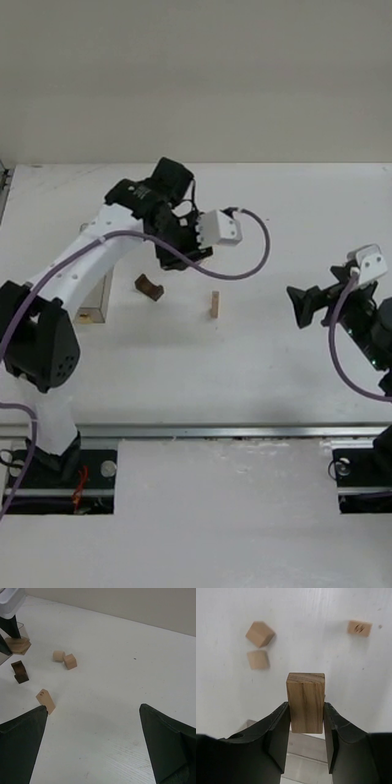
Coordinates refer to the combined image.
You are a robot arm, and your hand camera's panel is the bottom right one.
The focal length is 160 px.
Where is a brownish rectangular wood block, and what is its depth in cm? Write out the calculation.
Position in the image: (305, 702)
Opposite edges: (288, 703), (324, 703)
Span in pixels = 324 - 288 = 36 px
Actual span: about 2.9 cm
Depth = focal length * actual span / span in pixels = 160 * 2.9 / 36 = 12.9 cm
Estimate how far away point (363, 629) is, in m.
0.182
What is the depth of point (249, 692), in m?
0.337
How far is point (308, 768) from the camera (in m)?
0.374
